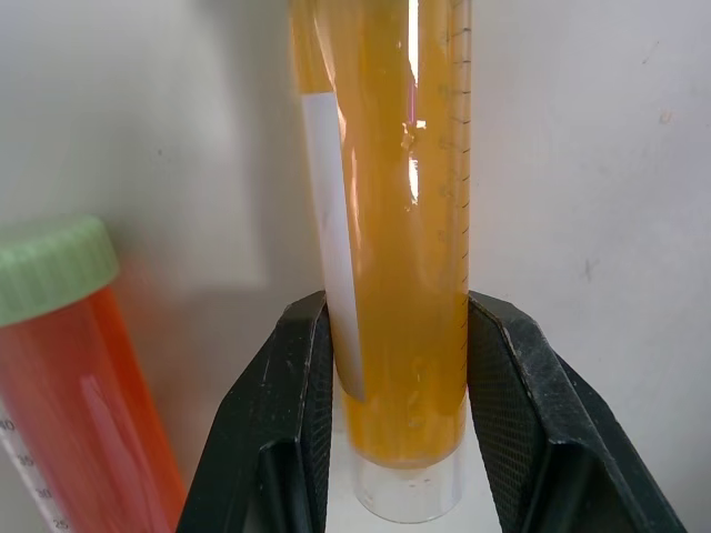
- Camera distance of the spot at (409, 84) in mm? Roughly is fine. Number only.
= 70
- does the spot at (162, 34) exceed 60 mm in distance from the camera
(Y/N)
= Y
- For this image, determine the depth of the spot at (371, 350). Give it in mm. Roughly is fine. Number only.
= 87
